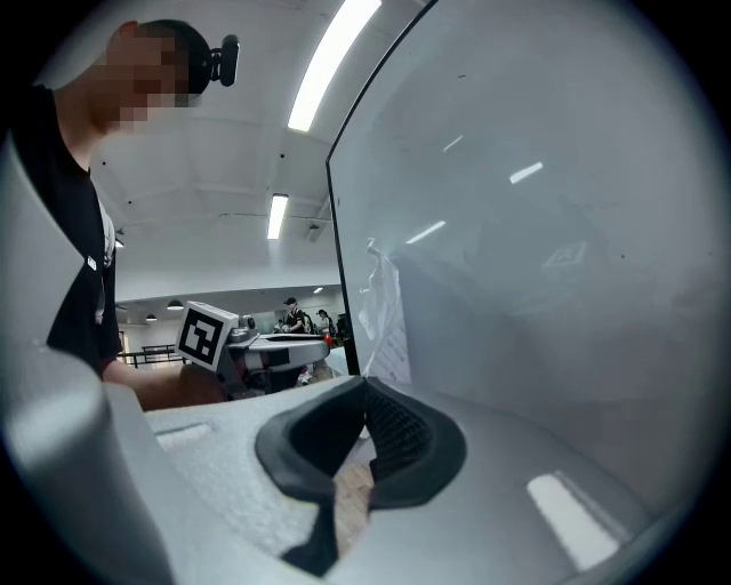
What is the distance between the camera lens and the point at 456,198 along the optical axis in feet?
0.524

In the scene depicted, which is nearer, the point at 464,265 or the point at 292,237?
the point at 464,265

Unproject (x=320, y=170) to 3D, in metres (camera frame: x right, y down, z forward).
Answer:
(-0.803, -2.097, 2.613)

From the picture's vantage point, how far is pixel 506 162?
0.352ft

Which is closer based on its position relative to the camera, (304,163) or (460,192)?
(460,192)

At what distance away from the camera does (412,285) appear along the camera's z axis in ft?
0.754

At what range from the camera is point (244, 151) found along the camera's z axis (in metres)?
1.858

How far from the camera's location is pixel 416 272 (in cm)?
22.3

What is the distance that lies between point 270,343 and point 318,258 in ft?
15.339

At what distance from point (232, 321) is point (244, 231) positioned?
183.29 inches

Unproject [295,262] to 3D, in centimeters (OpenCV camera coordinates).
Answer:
(-186.0, -73.8, 429.5)

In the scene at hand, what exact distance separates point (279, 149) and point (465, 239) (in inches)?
124.34

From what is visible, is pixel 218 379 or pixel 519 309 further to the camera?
pixel 218 379

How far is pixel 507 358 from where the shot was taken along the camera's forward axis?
127 mm

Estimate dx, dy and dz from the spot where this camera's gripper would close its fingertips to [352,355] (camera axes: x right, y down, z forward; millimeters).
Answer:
(-28, 114, 316)

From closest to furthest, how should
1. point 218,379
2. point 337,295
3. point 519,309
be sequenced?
point 519,309
point 218,379
point 337,295

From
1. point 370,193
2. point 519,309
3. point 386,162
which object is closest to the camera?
point 519,309

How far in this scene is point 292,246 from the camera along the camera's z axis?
4.258 meters

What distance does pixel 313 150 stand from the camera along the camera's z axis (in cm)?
220.8

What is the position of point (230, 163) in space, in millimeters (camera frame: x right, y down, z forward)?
(-2169, -2018, 1941)

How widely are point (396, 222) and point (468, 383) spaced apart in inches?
9.17

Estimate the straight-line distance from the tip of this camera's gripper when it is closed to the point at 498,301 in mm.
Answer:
139

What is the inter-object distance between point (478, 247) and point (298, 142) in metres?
3.082

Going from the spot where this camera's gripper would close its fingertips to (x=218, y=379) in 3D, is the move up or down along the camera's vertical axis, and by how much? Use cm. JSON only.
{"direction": "down", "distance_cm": 5.1}

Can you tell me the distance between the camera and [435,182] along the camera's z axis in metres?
0.179

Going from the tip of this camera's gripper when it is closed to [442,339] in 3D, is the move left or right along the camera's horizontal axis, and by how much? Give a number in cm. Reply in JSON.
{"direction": "right", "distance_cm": 9.9}

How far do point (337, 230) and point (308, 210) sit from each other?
11.963 feet
